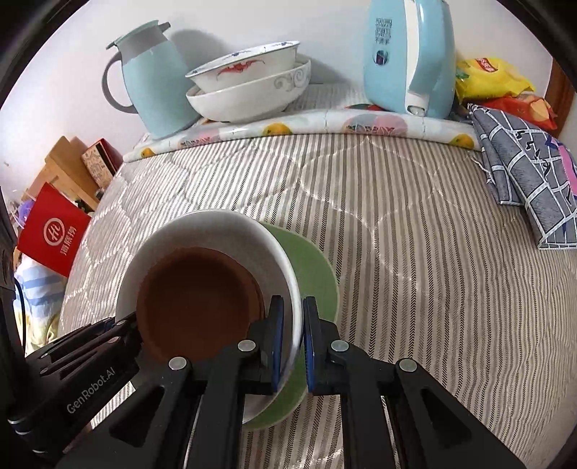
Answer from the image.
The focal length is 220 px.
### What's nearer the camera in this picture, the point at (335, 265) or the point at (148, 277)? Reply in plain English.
Closer: the point at (148, 277)

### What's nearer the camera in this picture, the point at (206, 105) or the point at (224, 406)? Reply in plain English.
Closer: the point at (224, 406)

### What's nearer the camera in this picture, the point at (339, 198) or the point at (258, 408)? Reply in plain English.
Closer: the point at (258, 408)

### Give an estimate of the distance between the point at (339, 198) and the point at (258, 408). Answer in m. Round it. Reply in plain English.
Around 0.18 m, point to point.

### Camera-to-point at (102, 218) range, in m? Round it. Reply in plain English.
Depth: 0.28 m.

